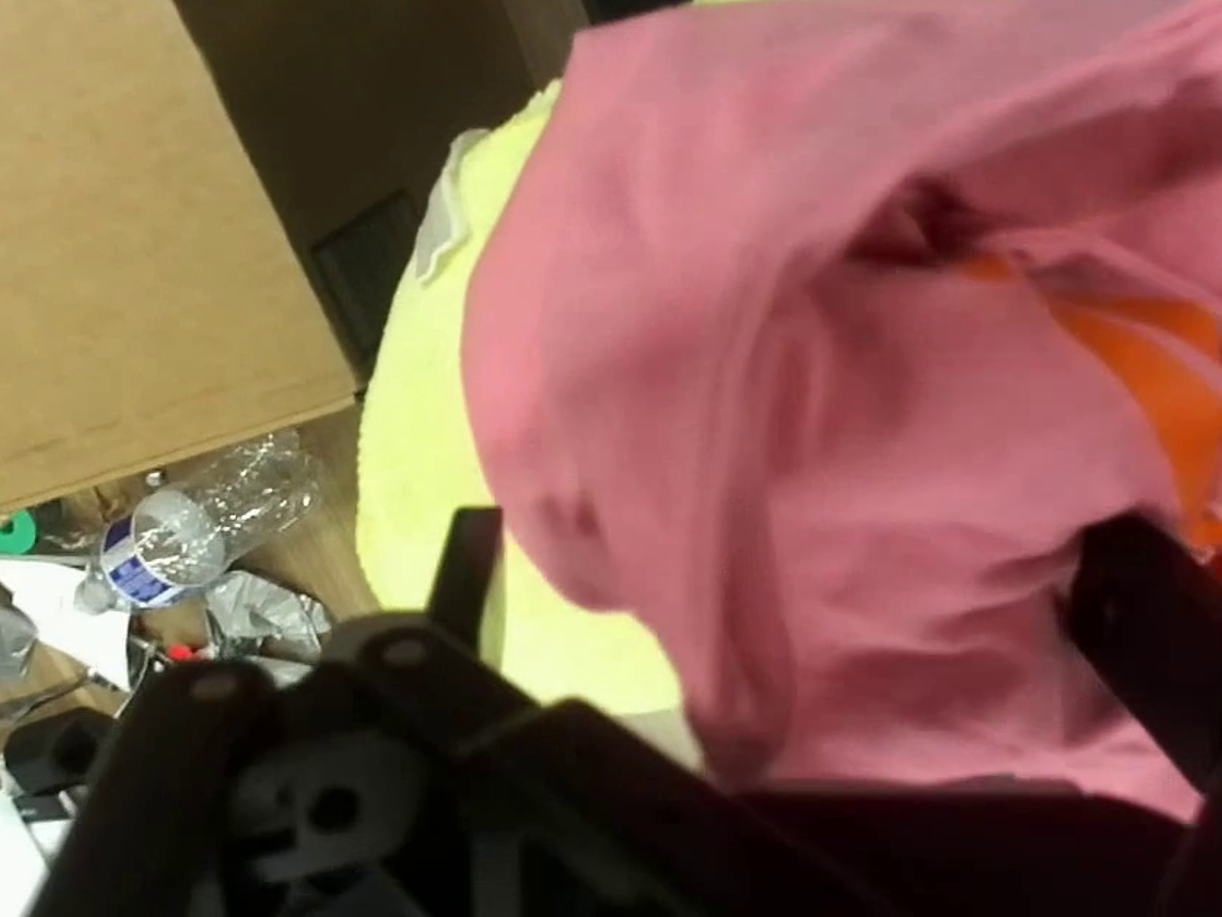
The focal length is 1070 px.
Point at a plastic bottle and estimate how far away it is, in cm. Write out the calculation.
Position in the image: (210, 514)
Endpoints: (112, 586), (304, 451)
Size in the image = √((304 - 112)² + (586 - 451)²) = 235 px
True size ≈ 14.9 cm
Depth = focal length · true size / size in the image = 1070 · 14.9 / 235 = 67.8 cm
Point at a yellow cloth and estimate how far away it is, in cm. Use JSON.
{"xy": [570, 652], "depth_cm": 22.5}
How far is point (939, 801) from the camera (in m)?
0.094
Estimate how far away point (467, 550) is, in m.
0.139
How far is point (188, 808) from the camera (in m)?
0.089
